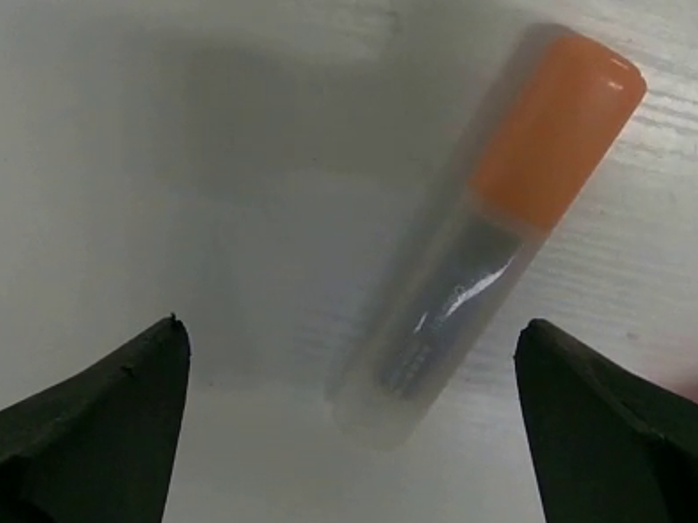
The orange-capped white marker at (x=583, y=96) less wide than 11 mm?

No

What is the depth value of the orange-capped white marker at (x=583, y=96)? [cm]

It's roughly 15.1 cm from the lens.

